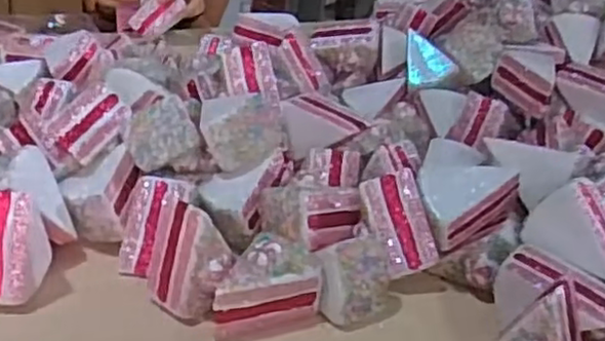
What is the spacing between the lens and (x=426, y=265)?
2.128 ft

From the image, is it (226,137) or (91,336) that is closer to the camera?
(91,336)

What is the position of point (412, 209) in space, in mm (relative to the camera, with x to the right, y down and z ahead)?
(98, 34, 645)

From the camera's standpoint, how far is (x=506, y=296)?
0.593 m

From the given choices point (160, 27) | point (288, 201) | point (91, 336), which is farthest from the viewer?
point (160, 27)

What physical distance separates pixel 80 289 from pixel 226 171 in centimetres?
16.9

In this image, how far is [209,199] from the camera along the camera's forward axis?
0.680 meters

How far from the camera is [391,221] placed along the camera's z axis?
64.1cm

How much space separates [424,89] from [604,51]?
25.8 cm

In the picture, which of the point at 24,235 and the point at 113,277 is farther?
the point at 113,277

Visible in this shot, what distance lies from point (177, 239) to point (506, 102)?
51.9cm

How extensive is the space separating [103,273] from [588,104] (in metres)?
0.598

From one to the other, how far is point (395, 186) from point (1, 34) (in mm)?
837

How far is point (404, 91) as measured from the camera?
0.965 m

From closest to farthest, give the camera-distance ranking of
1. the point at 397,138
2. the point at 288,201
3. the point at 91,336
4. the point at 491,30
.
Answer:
the point at 91,336
the point at 288,201
the point at 397,138
the point at 491,30

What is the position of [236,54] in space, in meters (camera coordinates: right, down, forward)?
(-0.069, -0.121, 0.754)

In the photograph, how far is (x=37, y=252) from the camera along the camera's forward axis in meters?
0.588

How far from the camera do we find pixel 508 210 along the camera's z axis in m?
0.685

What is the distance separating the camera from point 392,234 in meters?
0.641

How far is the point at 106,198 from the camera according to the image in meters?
0.627

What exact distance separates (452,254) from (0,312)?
389mm

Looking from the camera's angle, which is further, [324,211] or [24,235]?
[324,211]

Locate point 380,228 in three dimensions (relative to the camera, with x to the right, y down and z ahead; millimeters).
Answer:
(70, 51, 642)
